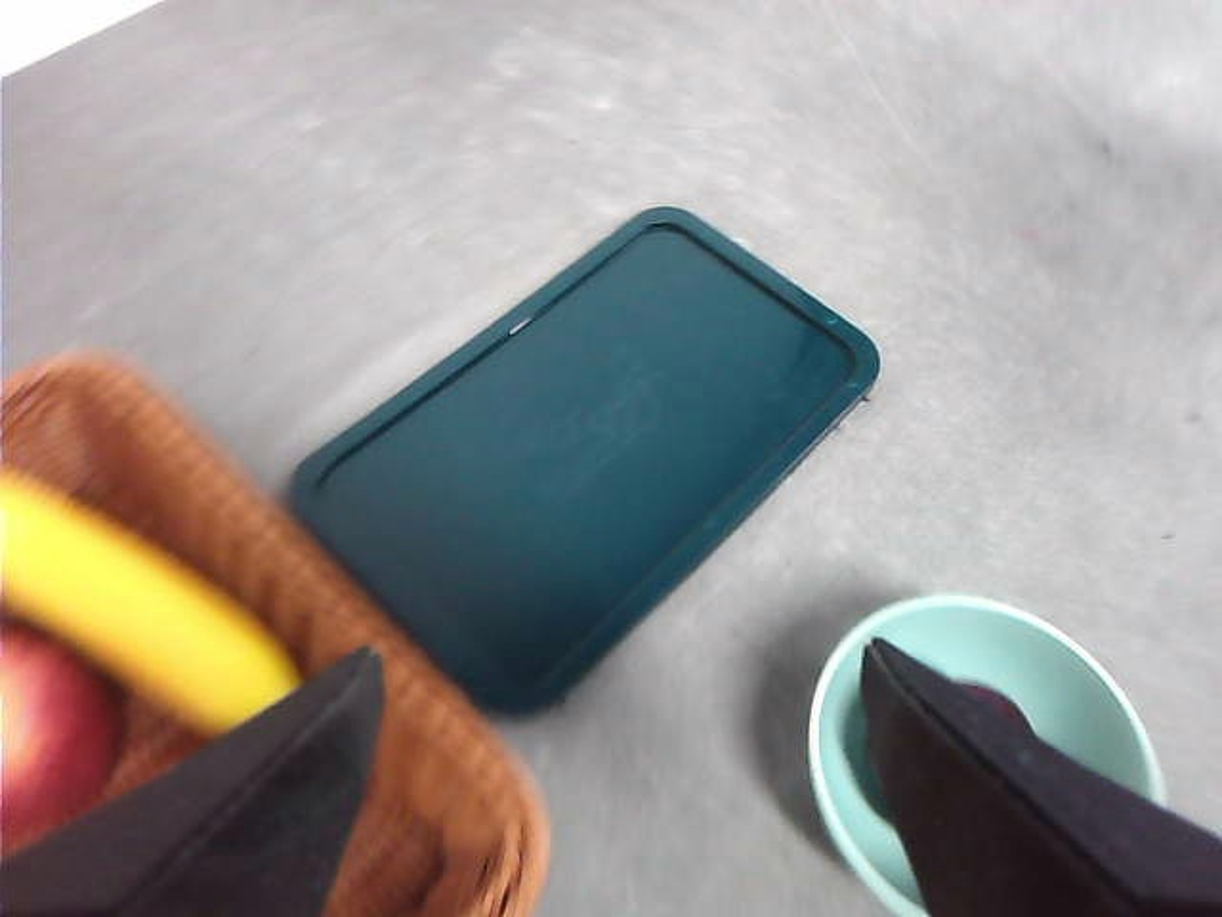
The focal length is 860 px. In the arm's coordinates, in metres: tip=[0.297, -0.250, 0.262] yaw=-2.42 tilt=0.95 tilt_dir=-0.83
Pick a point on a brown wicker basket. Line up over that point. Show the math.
Brown wicker basket: pixel (447, 841)
Spot straight below the gripper: (644, 903)
Error right in the image ≈ -0.071 m
Error up in the image ≈ 0.017 m
Image right, in the arm's axes = (cos(yaw), sin(yaw)) = (cos(-2.42), sin(-2.42)) = (-0.751, -0.661)
Image up, in the arm's axes = (-sin(yaw), cos(yaw)) = (0.661, -0.751)
Move = error right · image right + error up · image up = -0.071 · (-0.751, -0.661) + 0.017 · (0.661, -0.751) = (0.065, 0.034) m
Target = tip + move = (0.297, -0.250) + (0.065, 0.034) = (0.362, -0.216) m
Distance to move = √(0.065² + 0.034²) = 0.073 m
Lined up to begin with (within 0.02 m)? 0.073 ≥ 0.02, so no
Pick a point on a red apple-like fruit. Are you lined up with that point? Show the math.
Red apple-like fruit: pixel (62, 715)
Spot straight below the gripper: (644, 903)
Error right in the image ≈ -0.191 m
Error up in the image ≈ 0.047 m
Image right, in the arm's axes = (cos(yaw), sin(yaw)) = (cos(-2.42), sin(-2.42)) = (-0.751, -0.661)
Image up, in the arm's axes = (-sin(yaw), cos(yaw)) = (0.661, -0.751)
Move = error right · image right + error up · image up = -0.191 · (-0.751, -0.661) + 0.047 · (0.661, -0.751) = (0.175, 0.091) m
Target = tip + move = (0.297, -0.250) + (0.175, 0.091) = (0.472, -0.159) m
Distance to move = √(0.175² + 0.091²) = 0.197 m
Lined up (within 0.02 m)? 0.197 ≥ 0.02, so no
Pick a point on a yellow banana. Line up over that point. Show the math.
Yellow banana: pixel (83, 577)
Spot straight below the gripper: (644, 903)
Error right in the image ≈ -0.205 m
Error up in the image ≈ 0.099 m
Image right, in the arm's axes = (cos(yaw), sin(yaw)) = (cos(-2.42), sin(-2.42)) = (-0.751, -0.661)
Image up, in the arm's axes = (-sin(yaw), cos(yaw)) = (0.661, -0.751)
Move = error right · image right + error up · image up = -0.205 · (-0.751, -0.661) + 0.099 · (0.661, -0.751) = (0.219, 0.061) m
Target = tip + move = (0.297, -0.250) + (0.219, 0.061) = (0.516, -0.189) m
Distance to move = √(0.219² + 0.061²) = 0.227 m
Lined up to begin with (within 0.02 m)? 0.227 ≥ 0.02, so no
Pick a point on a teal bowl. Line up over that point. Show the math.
Teal bowl: pixel (982, 640)
Spot straight below the gripper: (644, 903)
Error right in the image ≈ 0.137 m
Error up in the image ≈ 0.090 m
Image right, in the arm's axes = (cos(yaw), sin(yaw)) = (cos(-2.42), sin(-2.42)) = (-0.751, -0.661)
Image up, in the arm's axes = (-sin(yaw), cos(yaw)) = (0.661, -0.751)
Move = error right · image right + error up · image up = 0.137 · (-0.751, -0.661) + 0.090 · (0.661, -0.751) = (-0.043, -0.158) m
Target = tip + move = (0.297, -0.250) + (-0.043, -0.158) = (0.254, -0.408) m
Distance to move = √((-0.043)² + (-0.158)²) = 0.164 m
Lined up to begin with (within 0.02 m)? 0.164 ≥ 0.02, so no
